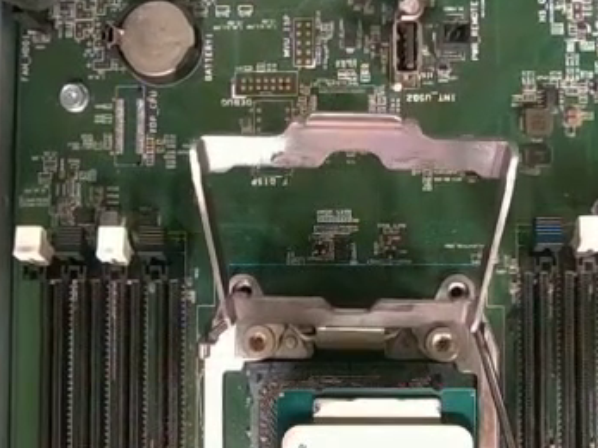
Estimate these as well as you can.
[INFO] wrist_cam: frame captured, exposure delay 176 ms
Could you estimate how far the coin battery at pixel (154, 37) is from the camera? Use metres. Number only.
0.181
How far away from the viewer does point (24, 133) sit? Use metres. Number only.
0.189
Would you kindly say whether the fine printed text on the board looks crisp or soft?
The fine printed text looks soft and slightly blurry.
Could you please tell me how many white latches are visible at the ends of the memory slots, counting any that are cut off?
Three
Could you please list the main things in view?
Green motherboard, CPU, open metal CPU cover, memory slots, coin battery
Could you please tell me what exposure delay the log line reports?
The log line reports an exposure delay of 176 ms.
